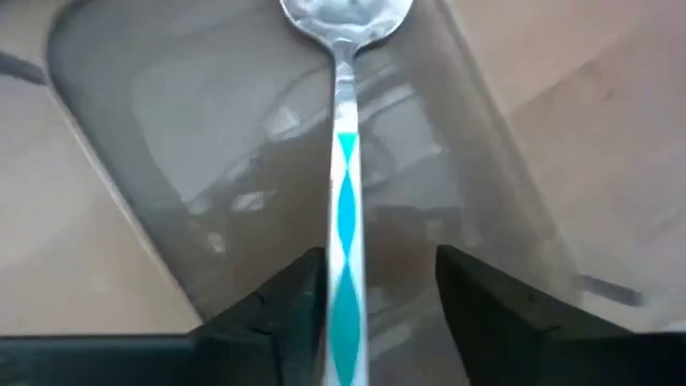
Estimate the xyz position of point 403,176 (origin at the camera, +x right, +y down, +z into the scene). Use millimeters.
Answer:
(20, -7, 119)

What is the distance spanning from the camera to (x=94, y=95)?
3.98 inches

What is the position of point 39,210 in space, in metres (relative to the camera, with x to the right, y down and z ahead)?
(-0.089, 0.004, 0.100)

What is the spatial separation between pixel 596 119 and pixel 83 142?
0.176 meters

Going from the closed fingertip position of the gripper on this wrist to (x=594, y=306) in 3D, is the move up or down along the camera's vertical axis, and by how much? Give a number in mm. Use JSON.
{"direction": "down", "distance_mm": 24}

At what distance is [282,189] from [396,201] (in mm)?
38

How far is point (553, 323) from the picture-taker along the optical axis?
0.196 ft

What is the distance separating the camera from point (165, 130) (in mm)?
105

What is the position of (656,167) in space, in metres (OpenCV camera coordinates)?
(0.123, -0.011, 0.136)

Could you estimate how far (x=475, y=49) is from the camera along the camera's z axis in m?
0.121

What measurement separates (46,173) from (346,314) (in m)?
0.095

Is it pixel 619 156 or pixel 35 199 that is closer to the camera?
pixel 35 199

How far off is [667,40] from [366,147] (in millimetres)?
128

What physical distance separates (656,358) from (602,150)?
0.119 meters

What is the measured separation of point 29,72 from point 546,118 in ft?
0.547

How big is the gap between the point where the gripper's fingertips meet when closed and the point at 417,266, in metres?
0.019

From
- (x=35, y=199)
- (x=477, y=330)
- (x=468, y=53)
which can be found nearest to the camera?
(x=477, y=330)

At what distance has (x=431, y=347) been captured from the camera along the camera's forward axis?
0.403 ft

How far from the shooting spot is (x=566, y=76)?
0.419 ft

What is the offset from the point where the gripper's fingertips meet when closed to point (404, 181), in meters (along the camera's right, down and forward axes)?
(0.010, -0.024, 0.009)

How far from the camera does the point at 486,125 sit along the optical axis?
0.405 ft

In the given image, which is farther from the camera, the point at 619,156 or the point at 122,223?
the point at 619,156

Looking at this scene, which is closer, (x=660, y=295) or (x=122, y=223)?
(x=122, y=223)

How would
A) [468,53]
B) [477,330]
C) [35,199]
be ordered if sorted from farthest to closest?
[468,53], [35,199], [477,330]

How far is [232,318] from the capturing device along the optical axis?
0.063m

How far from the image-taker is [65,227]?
0.331ft

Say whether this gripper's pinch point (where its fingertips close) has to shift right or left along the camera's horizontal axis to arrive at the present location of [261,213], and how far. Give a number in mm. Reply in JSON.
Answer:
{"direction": "left", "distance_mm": 37}
